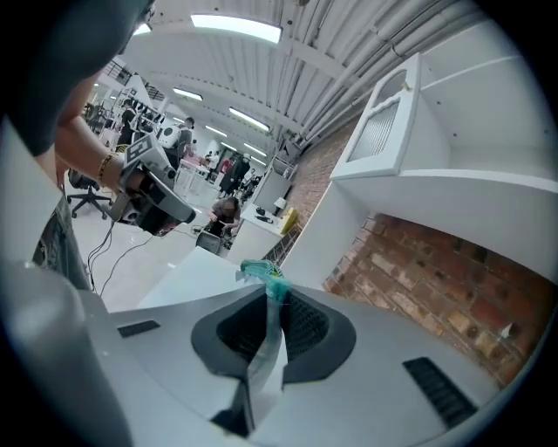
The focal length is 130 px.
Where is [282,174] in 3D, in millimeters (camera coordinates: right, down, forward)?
(86, -1099, 3085)

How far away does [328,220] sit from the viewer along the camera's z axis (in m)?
0.513

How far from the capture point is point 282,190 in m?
2.680

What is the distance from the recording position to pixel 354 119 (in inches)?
51.11

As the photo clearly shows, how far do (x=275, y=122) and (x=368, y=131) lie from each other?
3.542 meters

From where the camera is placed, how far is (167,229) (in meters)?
0.195

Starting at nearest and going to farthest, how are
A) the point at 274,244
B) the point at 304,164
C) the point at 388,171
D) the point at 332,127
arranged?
the point at 388,171 < the point at 274,244 < the point at 332,127 < the point at 304,164

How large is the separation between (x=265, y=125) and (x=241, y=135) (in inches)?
61.57

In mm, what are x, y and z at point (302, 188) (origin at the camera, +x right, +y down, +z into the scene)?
(372, -494, 2017)

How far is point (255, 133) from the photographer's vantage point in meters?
3.990

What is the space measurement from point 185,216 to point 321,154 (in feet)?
7.190

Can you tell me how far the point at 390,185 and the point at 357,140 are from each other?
0.871 feet

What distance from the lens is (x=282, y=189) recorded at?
2.673 m

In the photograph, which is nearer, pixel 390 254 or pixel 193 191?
pixel 390 254

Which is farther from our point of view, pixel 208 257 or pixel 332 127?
pixel 332 127

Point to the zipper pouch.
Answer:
[262, 273]

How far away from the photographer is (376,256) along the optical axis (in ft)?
1.521

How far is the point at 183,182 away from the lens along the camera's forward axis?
3.074 m
